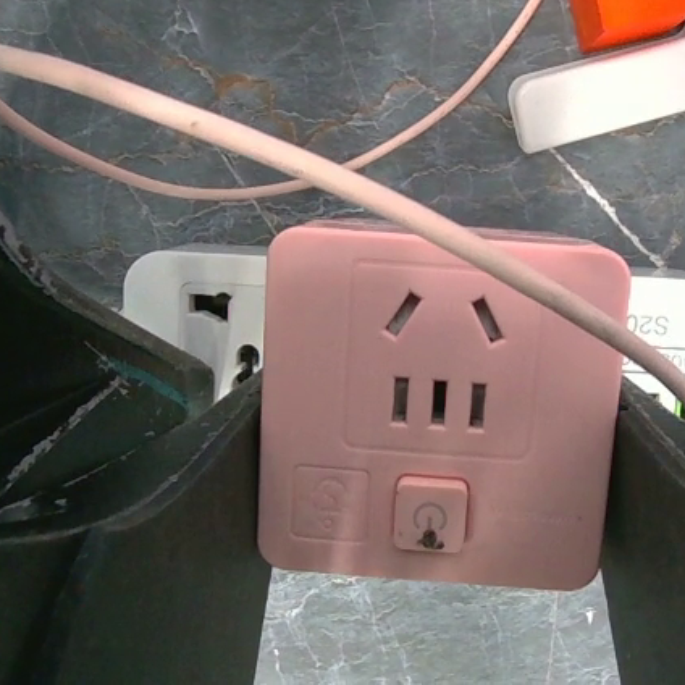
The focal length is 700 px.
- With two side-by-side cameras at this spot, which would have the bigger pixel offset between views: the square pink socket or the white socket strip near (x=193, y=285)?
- the square pink socket
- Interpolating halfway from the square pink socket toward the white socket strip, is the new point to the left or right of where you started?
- left
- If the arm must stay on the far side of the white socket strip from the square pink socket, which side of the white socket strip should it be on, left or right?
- left
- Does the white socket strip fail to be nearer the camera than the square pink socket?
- yes
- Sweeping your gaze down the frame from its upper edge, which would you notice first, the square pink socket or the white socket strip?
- the white socket strip
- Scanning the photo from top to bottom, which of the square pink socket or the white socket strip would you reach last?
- the square pink socket
